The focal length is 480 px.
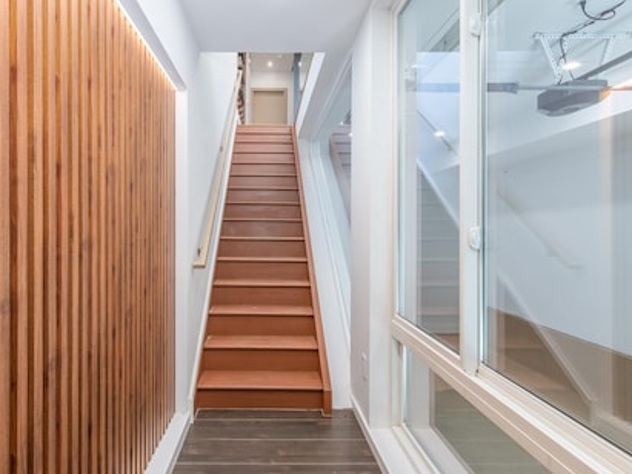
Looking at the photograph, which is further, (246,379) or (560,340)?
(246,379)

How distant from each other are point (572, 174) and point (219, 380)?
261 cm

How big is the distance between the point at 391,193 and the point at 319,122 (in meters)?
2.88

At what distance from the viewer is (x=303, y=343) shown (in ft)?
11.8

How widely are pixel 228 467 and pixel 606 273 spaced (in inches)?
79.0

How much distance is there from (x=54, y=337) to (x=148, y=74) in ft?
4.60

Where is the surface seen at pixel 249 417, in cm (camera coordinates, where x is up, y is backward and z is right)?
(-116, -304, -43)

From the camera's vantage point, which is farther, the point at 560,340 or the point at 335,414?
the point at 335,414

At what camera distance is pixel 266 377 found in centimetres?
336

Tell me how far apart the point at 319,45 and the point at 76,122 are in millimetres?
2355

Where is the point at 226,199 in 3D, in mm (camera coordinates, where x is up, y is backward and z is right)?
(417, -5266, -1002)

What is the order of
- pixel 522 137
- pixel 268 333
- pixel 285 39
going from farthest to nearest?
1. pixel 268 333
2. pixel 285 39
3. pixel 522 137

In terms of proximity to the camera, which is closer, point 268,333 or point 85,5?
point 85,5

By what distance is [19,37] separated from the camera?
103 cm

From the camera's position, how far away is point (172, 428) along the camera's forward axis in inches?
105

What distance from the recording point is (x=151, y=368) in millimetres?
2275

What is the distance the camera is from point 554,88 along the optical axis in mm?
1378

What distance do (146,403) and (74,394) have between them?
907mm

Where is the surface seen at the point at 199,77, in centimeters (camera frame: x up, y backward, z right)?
(112, -334, -83)

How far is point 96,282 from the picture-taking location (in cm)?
152

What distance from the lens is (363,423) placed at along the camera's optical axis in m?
2.93

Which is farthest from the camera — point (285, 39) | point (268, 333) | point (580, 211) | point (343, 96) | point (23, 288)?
point (343, 96)

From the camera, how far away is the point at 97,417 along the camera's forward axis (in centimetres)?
154
